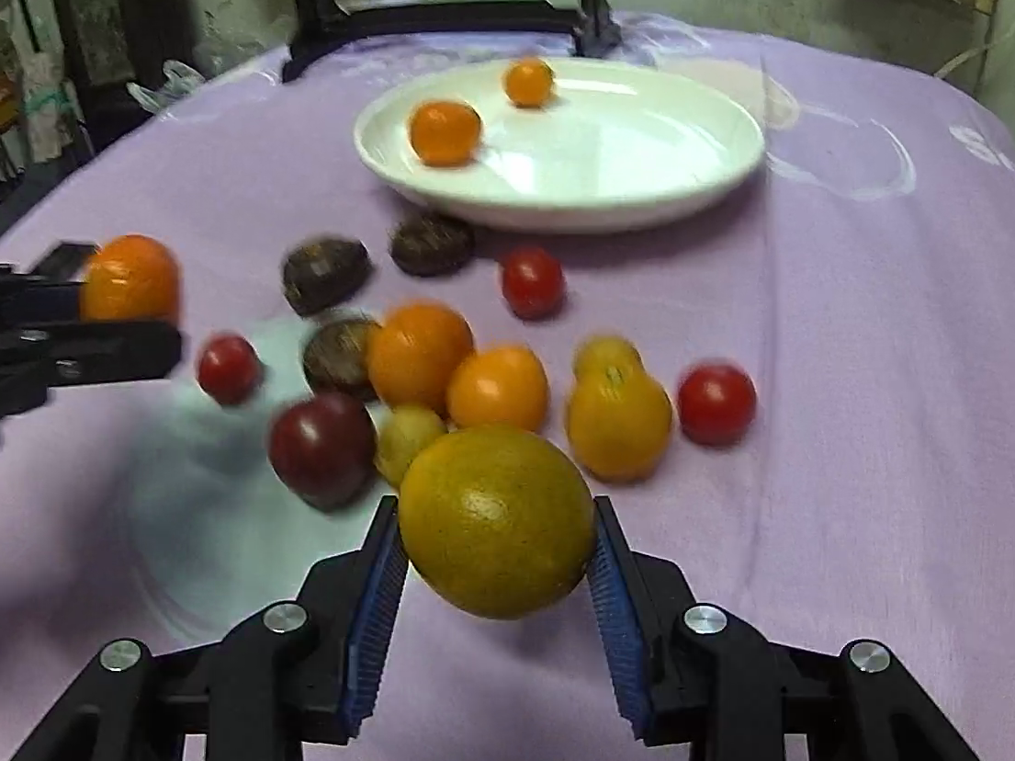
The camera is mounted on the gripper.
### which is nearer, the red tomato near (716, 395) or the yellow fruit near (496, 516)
the yellow fruit

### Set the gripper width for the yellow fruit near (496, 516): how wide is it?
36 millimetres

